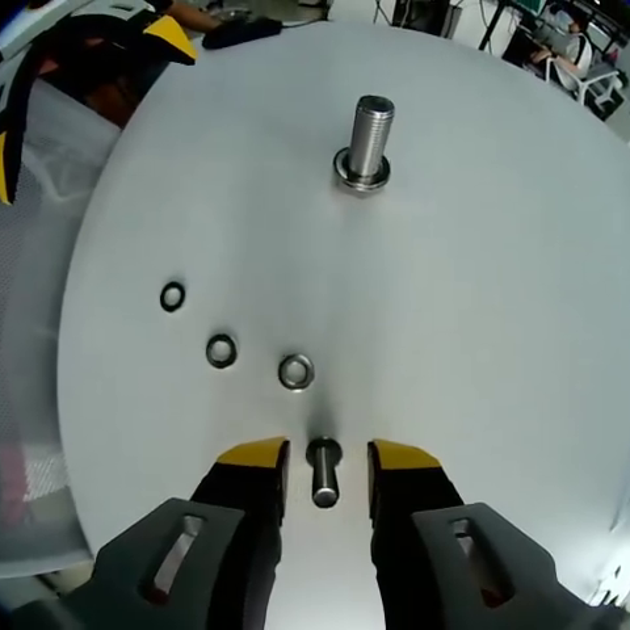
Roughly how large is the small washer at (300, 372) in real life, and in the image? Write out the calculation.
Actual size ≈ 1.8 cm
Edges: (278, 372), (314, 372)
Apparent size = 314 - 278 = 36 px
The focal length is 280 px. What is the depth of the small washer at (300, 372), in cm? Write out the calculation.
Depth = focal length * actual size / apparent size = 280 * 1.8 / 36 = 14.0 cm
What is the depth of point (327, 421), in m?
0.138
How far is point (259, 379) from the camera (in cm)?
14.3
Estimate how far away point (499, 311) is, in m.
0.149
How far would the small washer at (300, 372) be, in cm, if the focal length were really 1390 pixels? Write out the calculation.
Depth = focal length * actual size / apparent size = 1390 * 1.8 / 36 = 69.5 cm
